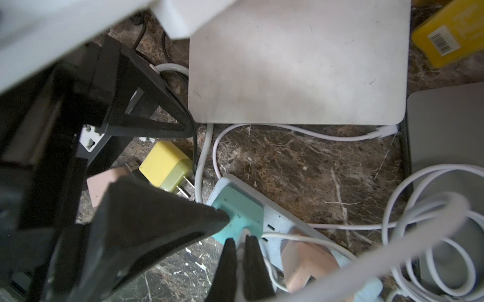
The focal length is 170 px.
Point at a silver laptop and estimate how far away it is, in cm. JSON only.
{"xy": [298, 60], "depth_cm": 16.8}
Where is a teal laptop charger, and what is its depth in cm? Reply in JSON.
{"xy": [241, 211], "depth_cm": 11.7}
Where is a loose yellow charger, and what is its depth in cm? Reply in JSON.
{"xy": [165, 167], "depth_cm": 17.6}
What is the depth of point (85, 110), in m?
0.079
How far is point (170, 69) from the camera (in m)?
0.191
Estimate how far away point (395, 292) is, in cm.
17.6
